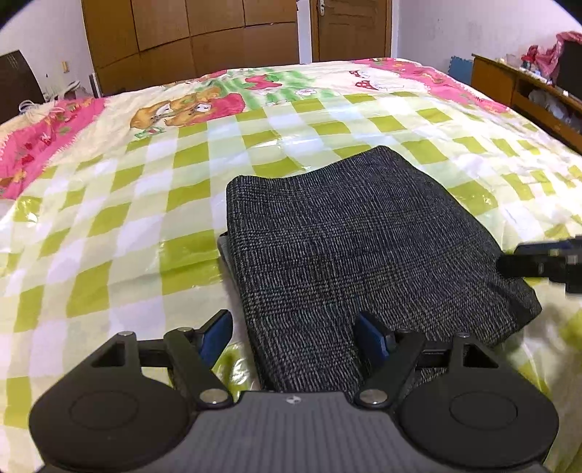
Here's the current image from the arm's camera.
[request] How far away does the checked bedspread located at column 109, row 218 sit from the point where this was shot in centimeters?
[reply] approx. 28.4 cm
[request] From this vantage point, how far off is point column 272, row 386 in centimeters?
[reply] approx. 12.8 cm
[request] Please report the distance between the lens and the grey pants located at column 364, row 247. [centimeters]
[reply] approx. 18.7 cm
